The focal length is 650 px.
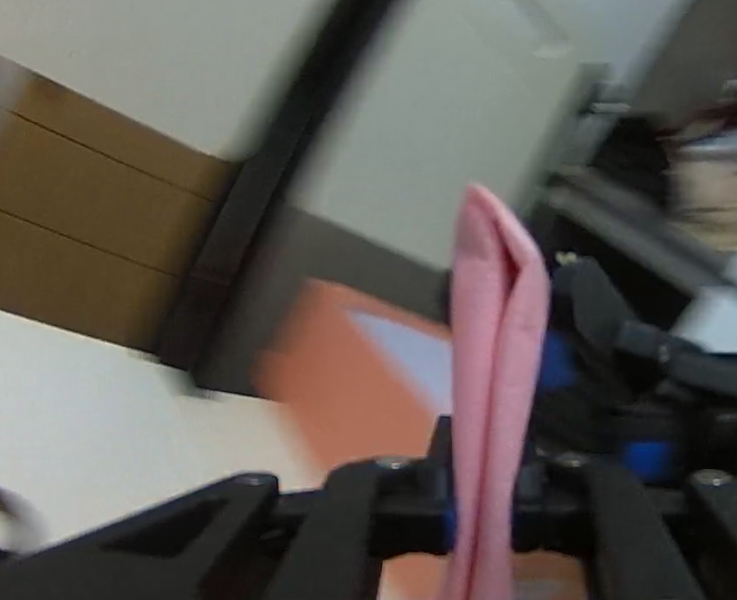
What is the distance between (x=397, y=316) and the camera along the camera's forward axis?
66.4 centimetres

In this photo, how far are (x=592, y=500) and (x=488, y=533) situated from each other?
0.020 m

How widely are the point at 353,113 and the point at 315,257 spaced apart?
0.893ft

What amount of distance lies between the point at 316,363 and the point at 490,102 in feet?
1.022

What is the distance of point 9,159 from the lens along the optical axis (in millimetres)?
818

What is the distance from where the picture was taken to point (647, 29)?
2.743ft

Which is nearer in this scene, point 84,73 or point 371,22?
point 84,73

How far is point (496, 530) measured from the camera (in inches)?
3.87

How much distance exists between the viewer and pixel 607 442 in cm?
21.3

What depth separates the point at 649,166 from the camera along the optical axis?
80.5 cm

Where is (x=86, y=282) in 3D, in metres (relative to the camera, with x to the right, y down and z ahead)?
(-0.468, -0.026, 0.981)

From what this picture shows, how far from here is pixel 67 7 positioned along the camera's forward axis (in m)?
0.390

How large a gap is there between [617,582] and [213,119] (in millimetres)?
487

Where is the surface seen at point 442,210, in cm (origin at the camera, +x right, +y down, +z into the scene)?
(7.4, -9.1, 64.2)

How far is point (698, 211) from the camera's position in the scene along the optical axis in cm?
71.5

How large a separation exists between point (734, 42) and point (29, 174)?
3.819 feet

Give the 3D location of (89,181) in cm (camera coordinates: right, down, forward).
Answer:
(-43.4, -17.4, 90.5)

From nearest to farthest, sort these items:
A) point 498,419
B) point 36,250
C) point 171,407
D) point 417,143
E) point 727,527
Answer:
point 727,527 < point 498,419 < point 171,407 < point 417,143 < point 36,250

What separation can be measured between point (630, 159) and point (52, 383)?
76.8 cm

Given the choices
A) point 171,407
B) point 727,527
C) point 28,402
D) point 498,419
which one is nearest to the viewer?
point 727,527

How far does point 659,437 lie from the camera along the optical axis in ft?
0.670

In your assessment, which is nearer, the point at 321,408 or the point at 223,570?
the point at 223,570
